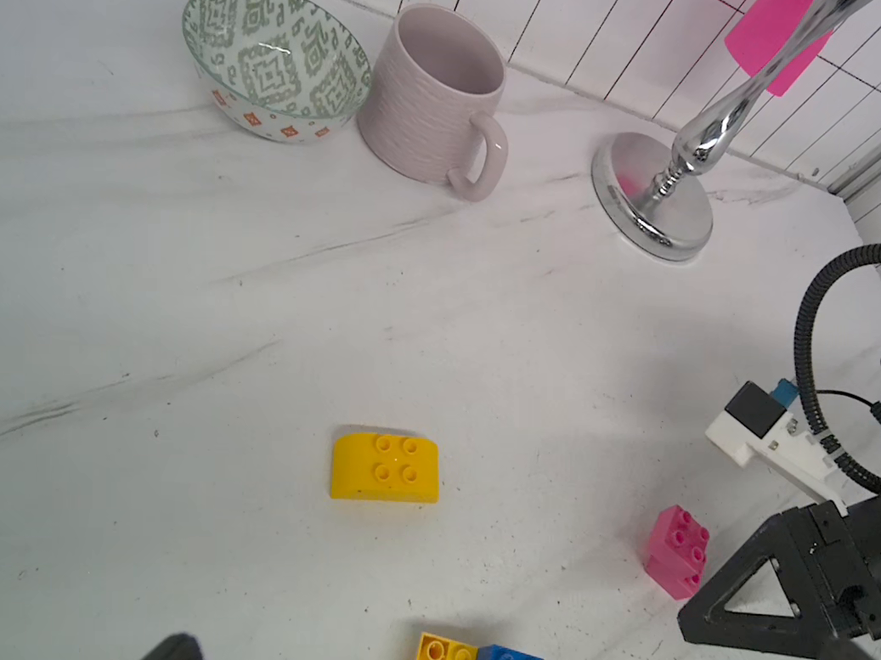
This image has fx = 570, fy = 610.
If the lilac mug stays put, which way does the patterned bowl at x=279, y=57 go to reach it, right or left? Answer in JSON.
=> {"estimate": "right"}
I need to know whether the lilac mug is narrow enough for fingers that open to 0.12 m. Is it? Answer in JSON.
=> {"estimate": true}
